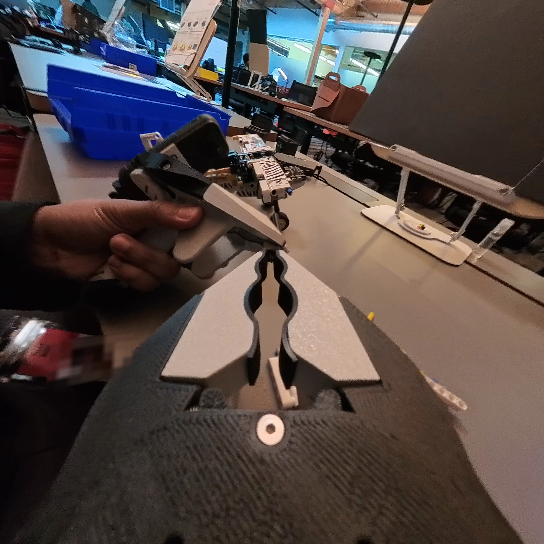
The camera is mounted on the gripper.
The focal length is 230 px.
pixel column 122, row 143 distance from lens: 16 in
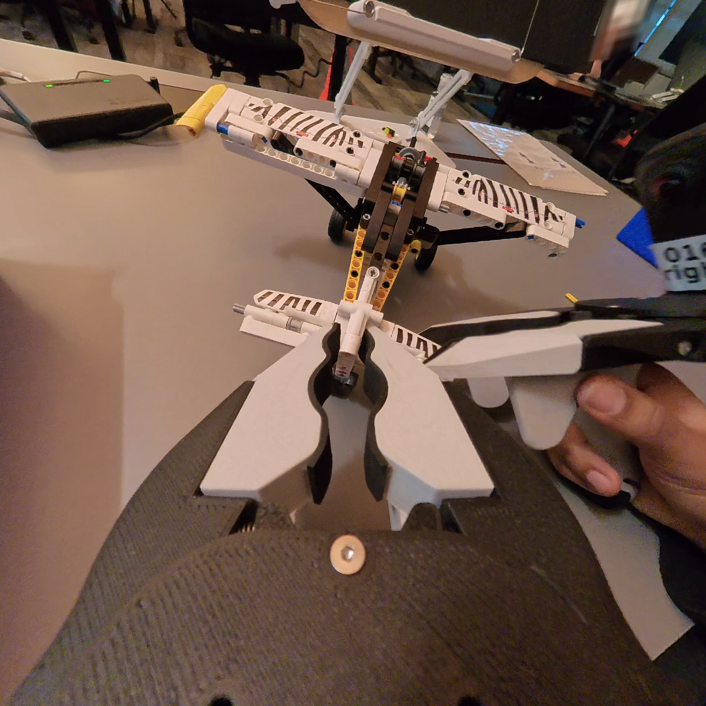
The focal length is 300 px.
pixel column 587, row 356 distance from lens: 5 in
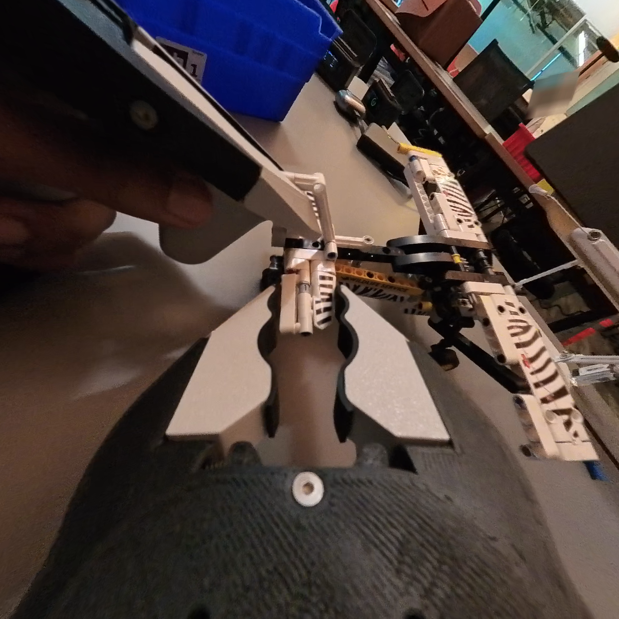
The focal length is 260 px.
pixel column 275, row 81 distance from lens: 10 in
